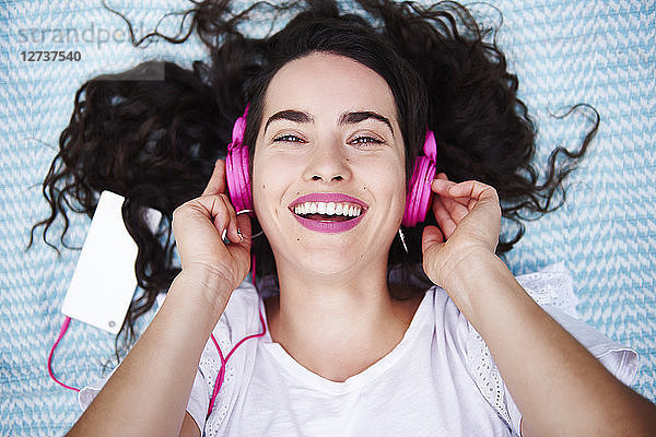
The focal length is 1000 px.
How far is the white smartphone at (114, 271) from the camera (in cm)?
92.7
